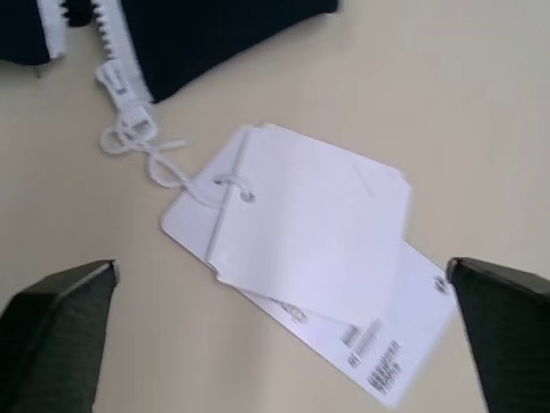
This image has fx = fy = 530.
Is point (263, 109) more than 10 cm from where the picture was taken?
Yep

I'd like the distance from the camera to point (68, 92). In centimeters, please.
About 20.4 cm

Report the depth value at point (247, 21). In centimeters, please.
About 21.5 cm

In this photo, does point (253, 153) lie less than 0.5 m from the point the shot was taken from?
Yep

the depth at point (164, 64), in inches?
About 8.2 in

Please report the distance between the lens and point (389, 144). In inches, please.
About 9.1 in

